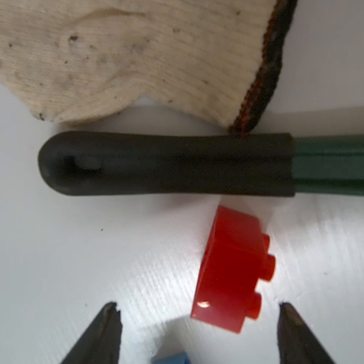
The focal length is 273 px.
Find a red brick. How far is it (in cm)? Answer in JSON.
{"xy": [233, 270], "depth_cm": 9.9}
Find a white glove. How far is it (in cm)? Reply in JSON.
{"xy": [97, 24], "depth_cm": 10.2}
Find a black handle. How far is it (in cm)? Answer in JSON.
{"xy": [223, 164], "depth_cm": 10.3}
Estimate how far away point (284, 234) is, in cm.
12.3
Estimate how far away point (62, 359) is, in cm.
14.7
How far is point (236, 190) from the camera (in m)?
0.105
